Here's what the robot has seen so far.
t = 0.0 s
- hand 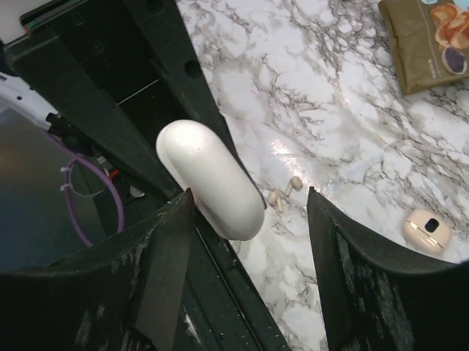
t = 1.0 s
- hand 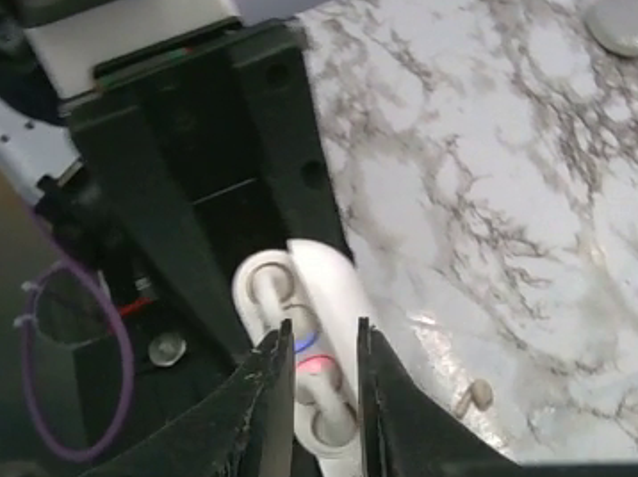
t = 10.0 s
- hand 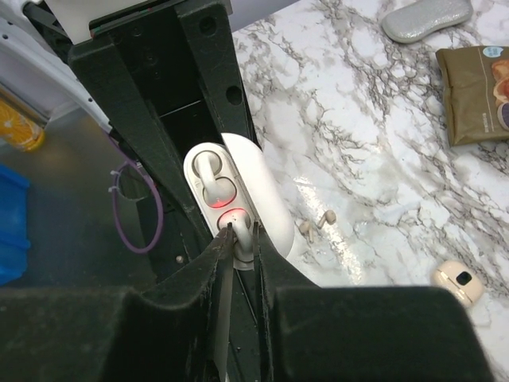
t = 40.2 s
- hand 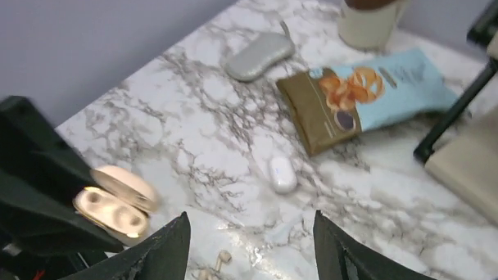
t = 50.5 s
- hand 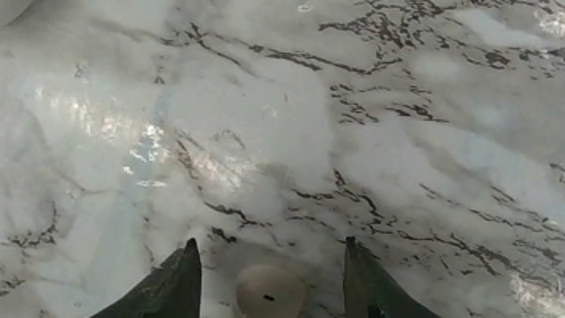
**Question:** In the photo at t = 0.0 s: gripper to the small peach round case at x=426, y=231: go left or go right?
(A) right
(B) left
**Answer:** (A) right

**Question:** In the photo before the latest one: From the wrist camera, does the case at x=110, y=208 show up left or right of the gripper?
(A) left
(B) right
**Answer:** (A) left

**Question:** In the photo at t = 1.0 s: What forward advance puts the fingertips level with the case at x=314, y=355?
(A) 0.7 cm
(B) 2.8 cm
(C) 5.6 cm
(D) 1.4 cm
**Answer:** (B) 2.8 cm

